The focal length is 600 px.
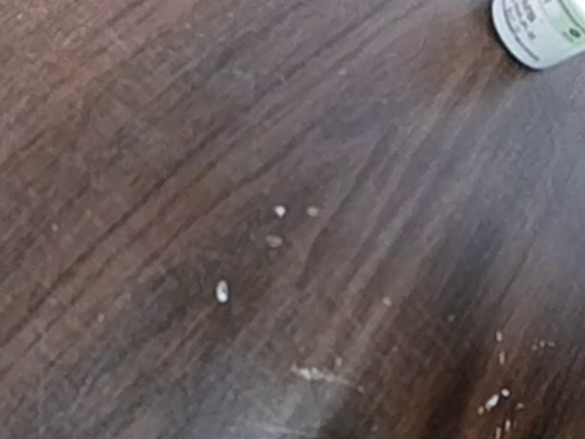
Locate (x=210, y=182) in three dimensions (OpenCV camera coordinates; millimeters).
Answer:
(-17, -8, 123)

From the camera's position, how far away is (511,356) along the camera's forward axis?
0.147 meters

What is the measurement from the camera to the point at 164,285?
0.115 meters

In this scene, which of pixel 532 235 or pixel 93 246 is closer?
pixel 93 246

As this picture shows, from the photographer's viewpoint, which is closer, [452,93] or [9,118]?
[9,118]

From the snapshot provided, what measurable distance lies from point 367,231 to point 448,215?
2.5 cm

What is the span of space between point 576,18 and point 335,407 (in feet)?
0.397

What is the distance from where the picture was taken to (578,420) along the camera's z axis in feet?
0.504

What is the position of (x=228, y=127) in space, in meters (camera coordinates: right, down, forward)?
(-0.014, -0.020, 0.128)

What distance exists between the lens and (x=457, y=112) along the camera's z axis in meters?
0.157

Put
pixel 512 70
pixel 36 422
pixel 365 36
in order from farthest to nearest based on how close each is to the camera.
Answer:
pixel 512 70 > pixel 365 36 > pixel 36 422

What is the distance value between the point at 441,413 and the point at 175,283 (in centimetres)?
7.0

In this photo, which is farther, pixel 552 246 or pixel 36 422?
pixel 552 246

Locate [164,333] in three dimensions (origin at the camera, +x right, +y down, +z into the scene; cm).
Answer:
(-2.5, 2.1, 11.2)

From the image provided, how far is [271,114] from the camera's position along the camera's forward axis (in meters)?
0.133

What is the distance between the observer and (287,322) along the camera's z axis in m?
0.123

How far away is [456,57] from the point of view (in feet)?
0.528

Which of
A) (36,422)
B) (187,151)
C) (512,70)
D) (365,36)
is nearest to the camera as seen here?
(36,422)

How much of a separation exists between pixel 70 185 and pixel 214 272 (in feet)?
0.110

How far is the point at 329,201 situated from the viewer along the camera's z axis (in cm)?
13.4

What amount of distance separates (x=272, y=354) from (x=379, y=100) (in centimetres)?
6.8

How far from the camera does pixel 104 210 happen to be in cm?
11.3

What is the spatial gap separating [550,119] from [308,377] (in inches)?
4.42
